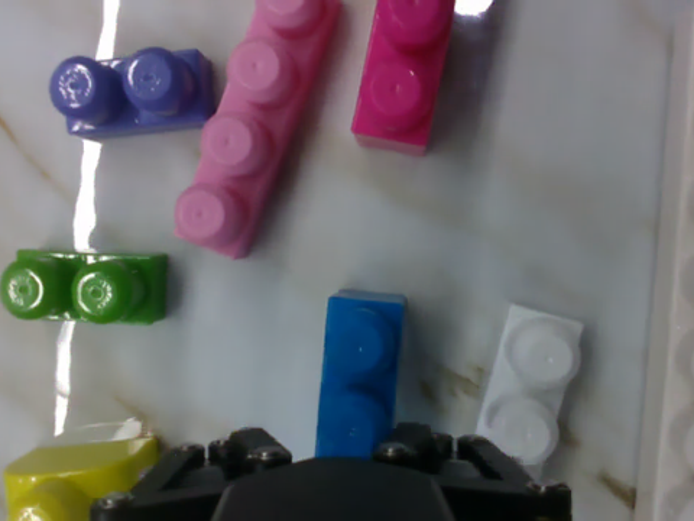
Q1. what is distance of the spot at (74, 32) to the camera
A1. Estimated at 30.8 cm.

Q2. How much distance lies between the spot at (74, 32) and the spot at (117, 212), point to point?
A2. 8.7 cm

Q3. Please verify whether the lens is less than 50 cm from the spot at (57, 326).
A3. Yes

